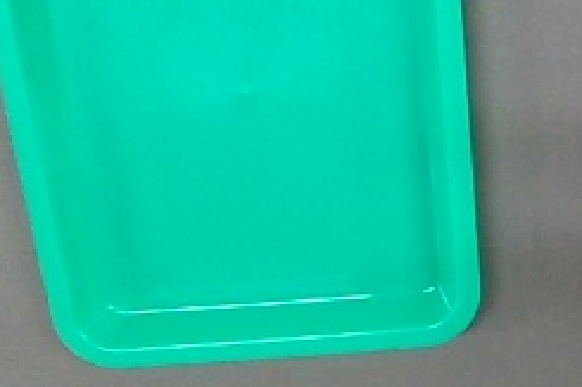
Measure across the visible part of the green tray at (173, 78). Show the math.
Real size ≈ 26.6 cm
Endpoints: (1, 94), (467, 52)
Size in the image = √((467 − 1)² + (94 − 52)²) = 468 px
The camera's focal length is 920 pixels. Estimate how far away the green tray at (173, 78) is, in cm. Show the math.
Depth = focal length × real size / size in the image = 920 × 26.6 / 468 = 52.3 cm
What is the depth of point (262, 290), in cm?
58.6
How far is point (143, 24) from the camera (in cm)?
53.8
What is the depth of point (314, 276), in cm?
58.3
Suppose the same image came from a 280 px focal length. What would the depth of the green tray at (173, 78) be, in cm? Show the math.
Depth = focal length × real size / size in the image = 280 × 26.6 / 468 = 15.9 cm
